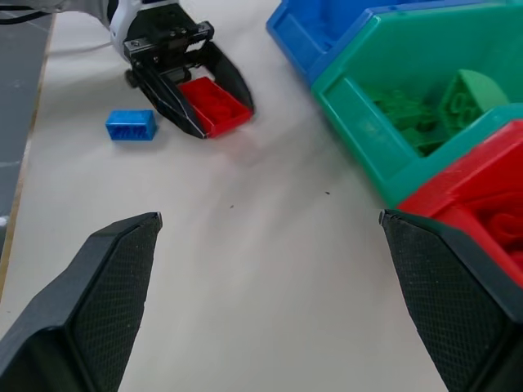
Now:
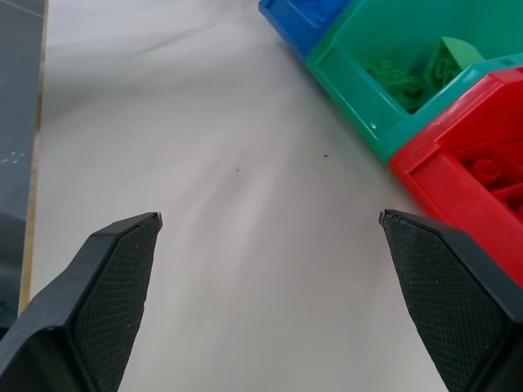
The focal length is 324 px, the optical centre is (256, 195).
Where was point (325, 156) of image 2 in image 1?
[328, 194]
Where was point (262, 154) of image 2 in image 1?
[259, 188]
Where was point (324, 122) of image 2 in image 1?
[328, 155]
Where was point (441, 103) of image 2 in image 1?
[457, 149]
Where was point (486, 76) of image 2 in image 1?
[510, 124]
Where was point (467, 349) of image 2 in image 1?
on the gripper
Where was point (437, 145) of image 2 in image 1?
[451, 198]
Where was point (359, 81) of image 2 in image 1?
[367, 115]
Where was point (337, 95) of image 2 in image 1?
[342, 129]
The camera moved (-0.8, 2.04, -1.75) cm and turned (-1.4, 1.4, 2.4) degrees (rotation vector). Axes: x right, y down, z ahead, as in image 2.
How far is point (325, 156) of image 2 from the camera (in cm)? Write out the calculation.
Match in image 1: (328, 194)
Lens distortion: small
With the camera's turn undone = (328, 194) rotated by (1.4, -1.4, -2.4) degrees = (320, 183)
Disparity in y = 183 − 156 = 27 px
Pixels from centre = 183 − 195 = -12 px
Depth = (focal length × move down − pixels from centre × move ahead) / disparity = (324 × 2.04 − (-12) × (-1.75)) / 27 = (660.96 − 21) / 27 = 639.96 / 27 = 23.7 cm
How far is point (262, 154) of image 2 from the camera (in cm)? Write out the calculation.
Match in image 1: (259, 188)
Lens distortion: small
With the camera's turn undone = (259, 188) rotated by (1.4, -1.4, -2.4) degrees = (251, 180)
Disparity in y = 180 − 154 = 26 px
Pixels from centre = 180 − 195 = -15 px
Depth = (focal length × move down − pixels from centre × move ahead) / disparity = (324 × 2.04 − (-15) × (-1.75)) / 26 = (660.96 − 26.25) / 26 = 634.71 / 26 = 24.4 cm
